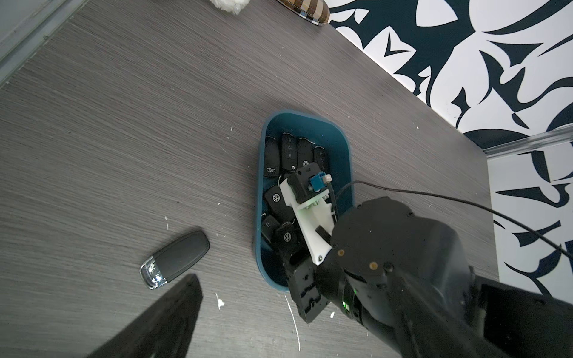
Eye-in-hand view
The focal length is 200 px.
The separation between the fingertips and the dark teal storage box at (307, 126) measures 30.2 centimetres.
Along where the gripper points, the separation between its tips and the car key at (180, 255) is 12.2 centimetres.
Measured left/right from the fingertips, the car key at (180, 255) sits 14.2 centimetres left.
